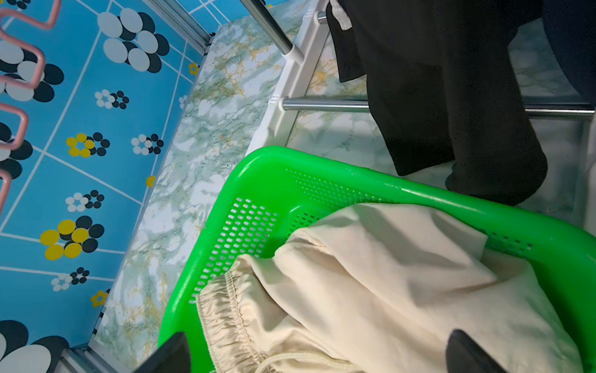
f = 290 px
Would the spot at column 515, row 213 be farther from the viewpoint than the spot at column 38, row 320? no
Depth ordering question: the spot at column 226, row 40 in front of the spot at column 256, row 79 relative to the camera? no
For the log: distance between the spot at column 256, row 79 and the spot at column 38, row 320? 60.6 cm
What distance is the spot at column 53, row 130 from the camera at? 57.5 cm
If I'm looking through this camera, how far away is the spot at column 288, row 162? 32.7 cm
In this picture, how far from the camera is the spot at column 133, row 197? 69.8 cm
